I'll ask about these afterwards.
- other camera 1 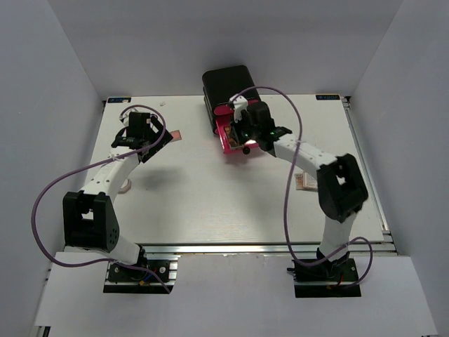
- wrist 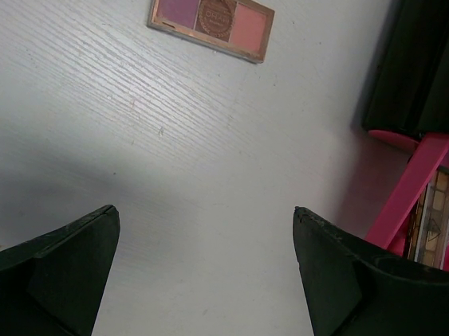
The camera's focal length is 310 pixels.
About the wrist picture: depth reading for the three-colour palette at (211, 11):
26.0 centimetres
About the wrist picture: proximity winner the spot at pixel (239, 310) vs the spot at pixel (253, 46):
the spot at pixel (253, 46)
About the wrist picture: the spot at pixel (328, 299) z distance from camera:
10.0 centimetres
